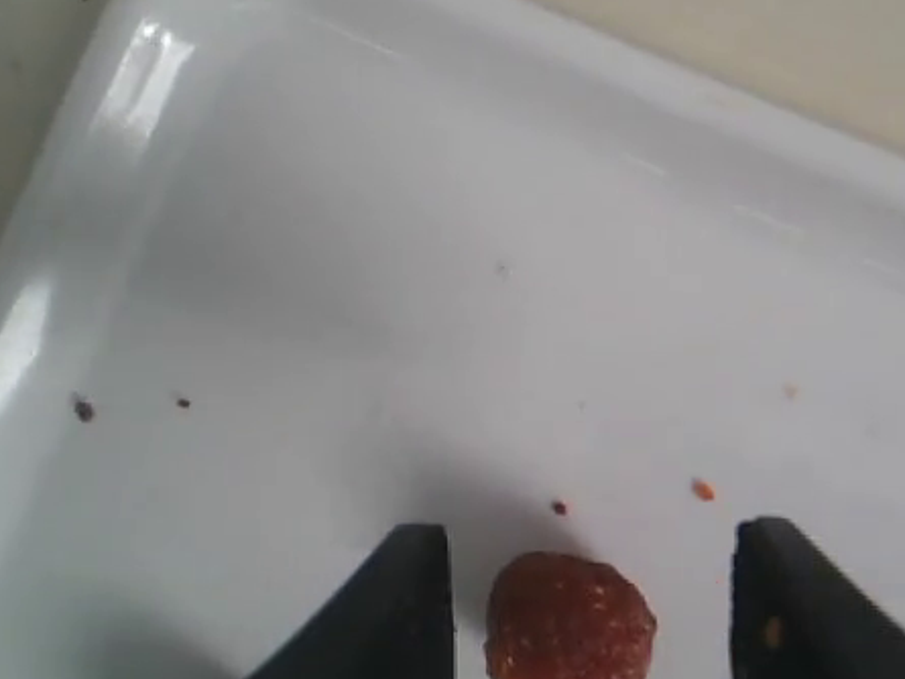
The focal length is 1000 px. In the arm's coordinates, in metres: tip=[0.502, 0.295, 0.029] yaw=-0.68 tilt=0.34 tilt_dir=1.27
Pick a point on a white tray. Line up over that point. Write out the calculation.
White tray: at (460, 263)
Spot straight below the gripper: (622, 509)
Offset right in the picture ≈ -0.028 m
Offset up in the picture ≈ 0.040 m
Picture right, in the arm's axes = (cos(yaw), sin(yaw)) = (cos(-0.68), sin(-0.68)) = (0.778, -0.629)
Picture up, in the arm's axes = (-sin(yaw), cos(yaw)) = (0.629, 0.778)
Move = offset right × picture right + offset up × picture up = -0.028 × (0.778, -0.629) + 0.040 × (0.629, 0.778) = (0.003, 0.049) m
Goal = tip + move = (0.502, 0.295) + (0.003, 0.049) = (0.505, 0.344) m
Length of the move = √(0.003² + 0.049²) = 0.049 m
Lined up to begin with (within 0.02 m)? 0.049 ≥ 0.02, so no
